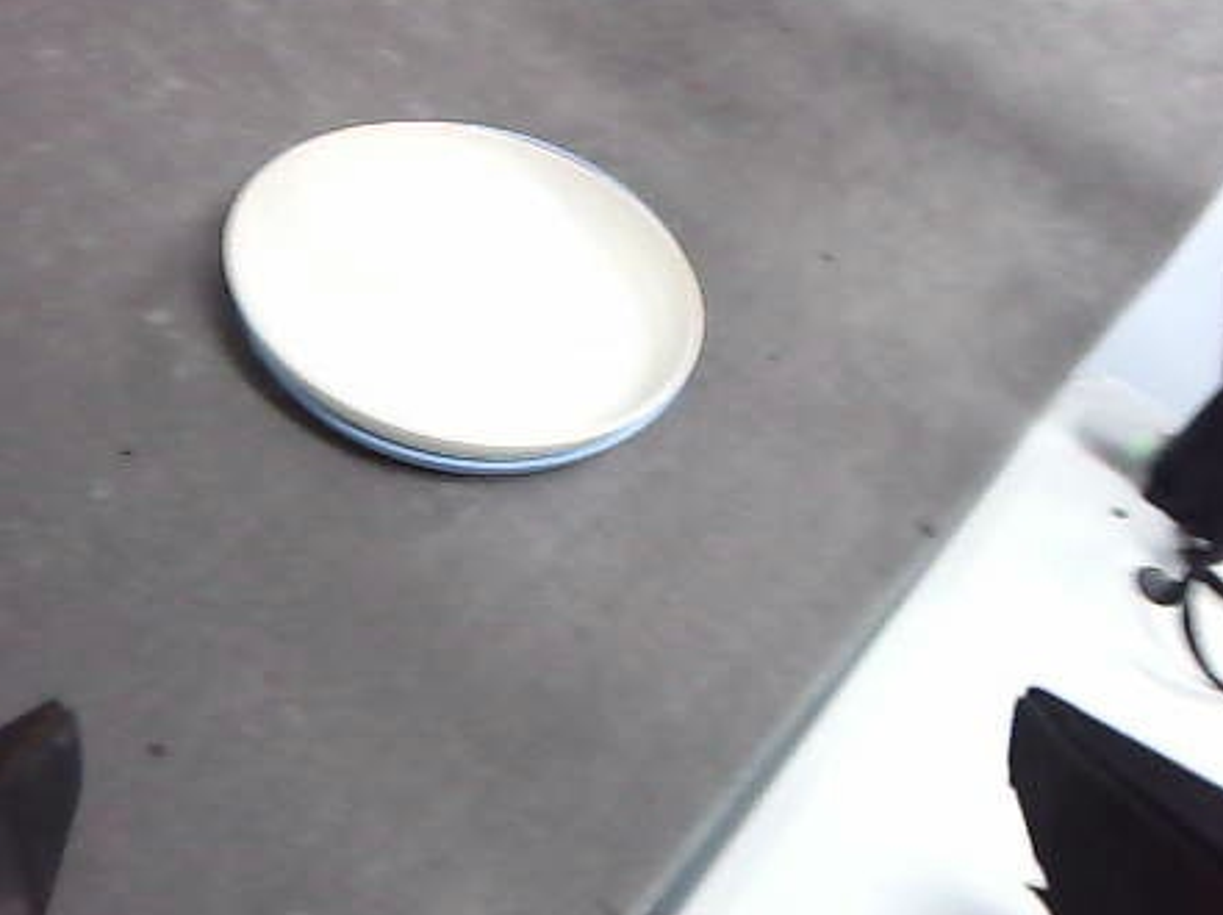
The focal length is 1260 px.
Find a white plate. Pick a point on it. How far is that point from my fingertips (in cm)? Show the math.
Where the fingertips would meet: at (560, 731), depth ~ 12.3 cm
White plate: at (453, 281), depth ~ 56.4 cm
Forward = object depth - fingertip depth = 56.4 - 12.3 = 44.1 cm
Right of the fingertips ~ -4.5 cm
Down from the fingertips ~ -9.6 cm
Total distance = sqrt(forward**2 + right**2 + down**2) = sqrt(44.1**2 + (-4.5)**2 + (-9.6)**2) = 45.4 cm
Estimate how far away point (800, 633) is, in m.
0.50
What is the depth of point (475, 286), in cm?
56.6
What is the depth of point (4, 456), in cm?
47.2
